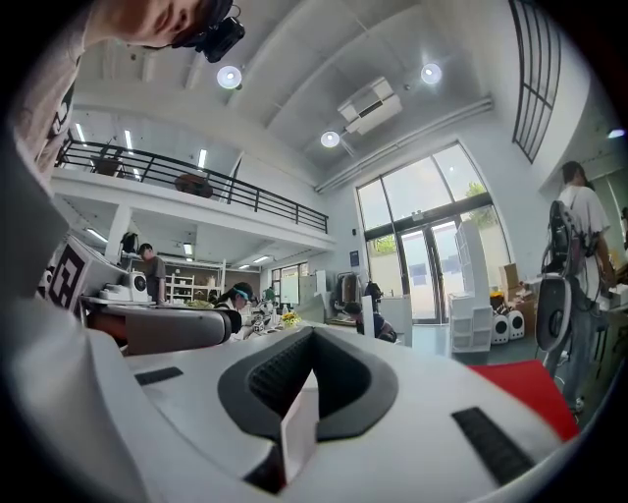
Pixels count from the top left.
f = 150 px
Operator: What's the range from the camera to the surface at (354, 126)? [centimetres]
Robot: Maybe 277.9cm.
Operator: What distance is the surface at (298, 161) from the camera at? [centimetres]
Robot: Maybe 393.8cm.
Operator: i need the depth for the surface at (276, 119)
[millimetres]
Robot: That's 2947mm.
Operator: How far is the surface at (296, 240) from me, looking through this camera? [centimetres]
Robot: 332.8cm from the camera.
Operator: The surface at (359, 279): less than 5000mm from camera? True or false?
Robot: true
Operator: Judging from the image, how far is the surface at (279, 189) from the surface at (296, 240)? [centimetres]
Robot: My estimate is 139.3cm.
